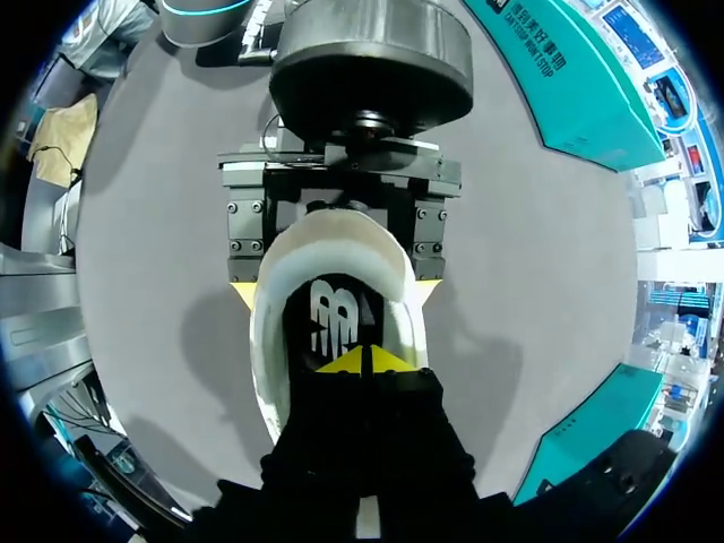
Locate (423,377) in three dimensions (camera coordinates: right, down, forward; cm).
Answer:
(2.2, 4.5, 8.3)

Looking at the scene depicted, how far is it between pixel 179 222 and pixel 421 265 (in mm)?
198

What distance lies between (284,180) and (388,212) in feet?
0.281

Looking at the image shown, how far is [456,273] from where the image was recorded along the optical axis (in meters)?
0.191

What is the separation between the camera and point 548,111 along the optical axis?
0.605ft

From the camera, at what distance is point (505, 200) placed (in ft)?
0.657

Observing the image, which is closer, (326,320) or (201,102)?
(326,320)

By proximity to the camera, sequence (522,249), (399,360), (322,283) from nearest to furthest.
(399,360) → (322,283) → (522,249)

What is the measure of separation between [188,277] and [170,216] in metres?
0.059

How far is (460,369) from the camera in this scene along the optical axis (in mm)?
191

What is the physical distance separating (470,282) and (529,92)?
0.880 feet

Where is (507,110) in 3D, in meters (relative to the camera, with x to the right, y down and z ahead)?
(0.165, -0.178, 0.206)

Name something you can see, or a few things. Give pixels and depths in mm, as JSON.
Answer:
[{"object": "black insole", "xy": [339, 322], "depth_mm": 138}]

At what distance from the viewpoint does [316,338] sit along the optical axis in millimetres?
136

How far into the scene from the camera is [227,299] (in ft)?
0.541

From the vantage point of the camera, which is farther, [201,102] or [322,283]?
[201,102]

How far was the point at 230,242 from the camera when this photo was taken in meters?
0.113

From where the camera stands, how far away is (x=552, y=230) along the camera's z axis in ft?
0.689
